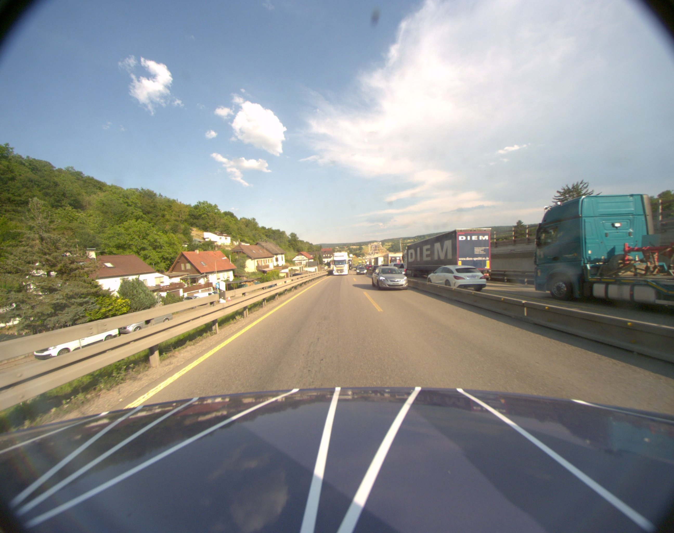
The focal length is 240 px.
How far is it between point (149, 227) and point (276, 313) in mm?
53343

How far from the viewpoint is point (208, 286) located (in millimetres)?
46081

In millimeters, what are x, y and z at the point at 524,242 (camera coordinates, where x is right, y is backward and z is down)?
(16815, -21346, -2372)

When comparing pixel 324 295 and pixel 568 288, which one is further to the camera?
pixel 324 295

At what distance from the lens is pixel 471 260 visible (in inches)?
683

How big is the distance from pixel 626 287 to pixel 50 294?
37.7m

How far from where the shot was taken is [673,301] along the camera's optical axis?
6.26 meters

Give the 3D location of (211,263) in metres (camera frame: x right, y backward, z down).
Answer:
(-27.42, -51.06, -1.27)

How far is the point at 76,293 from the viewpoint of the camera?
21195 mm

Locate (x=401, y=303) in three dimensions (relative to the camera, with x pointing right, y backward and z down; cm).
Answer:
(271, -1011, 145)

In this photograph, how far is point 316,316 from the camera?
7793 millimetres

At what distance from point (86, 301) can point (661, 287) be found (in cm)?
3531

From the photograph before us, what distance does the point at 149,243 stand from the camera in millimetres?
46103

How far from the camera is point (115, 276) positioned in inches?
1285

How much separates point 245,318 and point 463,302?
805 centimetres

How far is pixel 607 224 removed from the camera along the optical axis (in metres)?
8.19

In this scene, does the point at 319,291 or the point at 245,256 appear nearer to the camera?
the point at 319,291

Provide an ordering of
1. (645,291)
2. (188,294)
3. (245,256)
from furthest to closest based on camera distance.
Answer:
1. (245,256)
2. (188,294)
3. (645,291)

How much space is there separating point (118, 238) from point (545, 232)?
60.4 meters

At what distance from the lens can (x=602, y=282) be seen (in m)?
7.59

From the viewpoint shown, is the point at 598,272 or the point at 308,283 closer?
the point at 598,272

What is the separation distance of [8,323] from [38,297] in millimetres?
3723

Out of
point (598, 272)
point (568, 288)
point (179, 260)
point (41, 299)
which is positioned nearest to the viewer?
point (598, 272)
